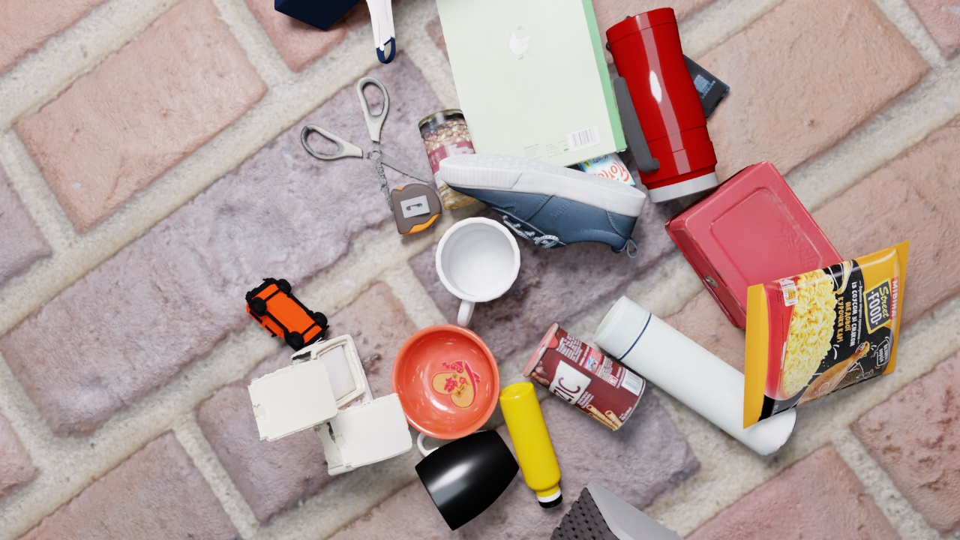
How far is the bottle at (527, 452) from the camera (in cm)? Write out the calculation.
Edges: (513, 384), (552, 507)
True size across the view ≈ 14.9 cm
Size in pixels = √((552 - 513)² + (507 - 384)²) = 129 px
Focal length ≈ 690 px
Distance = focal length · true size / size in pixels = 690 · 14.9 / 129 = 79.7 cm
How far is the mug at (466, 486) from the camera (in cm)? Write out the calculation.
Edges: (430, 498), (508, 448)
True size across the view ≈ 10.6 cm
Size in pixels = √((508 - 430)² + (498 - 448)²) = 93 px
Distance = focal length · true size / size in pixels = 690 · 10.6 / 93 = 78.6 cm
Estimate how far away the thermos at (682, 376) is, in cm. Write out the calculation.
Edges: (605, 317), (788, 439)
True size across the view ≈ 24.8 cm
Size in pixels = √((788 - 605)² + (439 - 317)²) = 220 px
Distance = focal length · true size / size in pixels = 690 · 24.8 / 220 = 77.8 cm
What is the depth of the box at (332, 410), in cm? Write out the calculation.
Edges: (260, 439), (397, 394)
True size across the view ≈ 15.2 cm
Size in pixels = √((397 - 260)² + (439 - 394)²) = 144 px
Distance = focal length · true size / size in pixels = 690 · 15.2 / 144 = 72.8 cm
